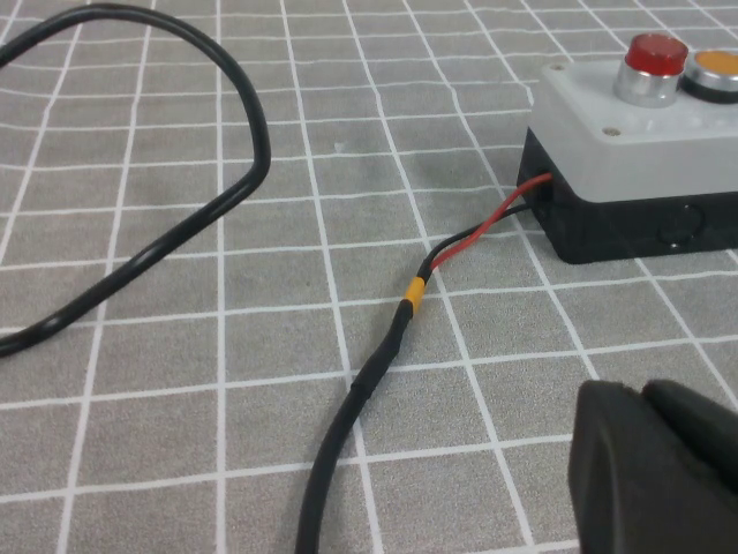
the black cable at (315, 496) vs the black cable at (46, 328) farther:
The black cable at (46, 328).
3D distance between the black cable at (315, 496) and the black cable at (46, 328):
0.132 metres.
